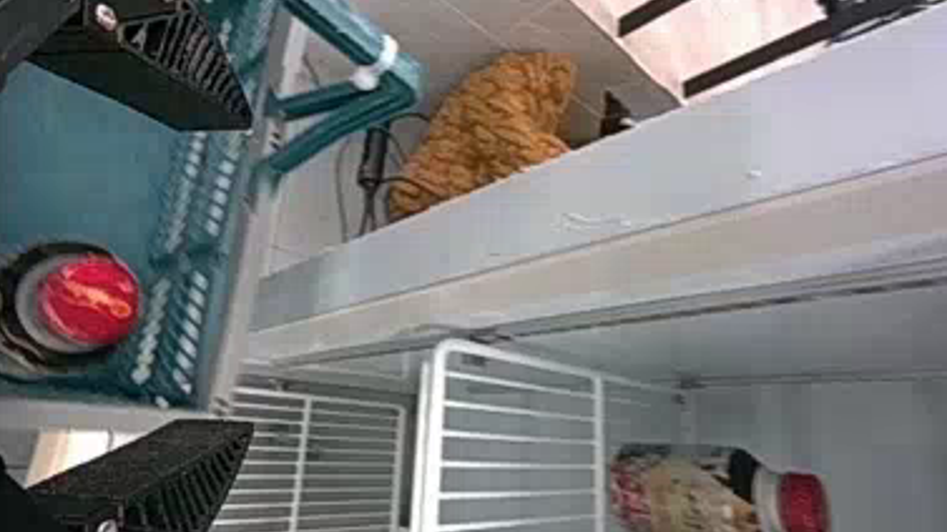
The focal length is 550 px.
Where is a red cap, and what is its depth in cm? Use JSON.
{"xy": [805, 498], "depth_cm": 32.2}
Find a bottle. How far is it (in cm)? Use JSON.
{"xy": [697, 493], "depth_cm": 34.9}
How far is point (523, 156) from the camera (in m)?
1.014
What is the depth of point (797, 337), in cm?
29.8
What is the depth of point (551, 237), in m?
0.206
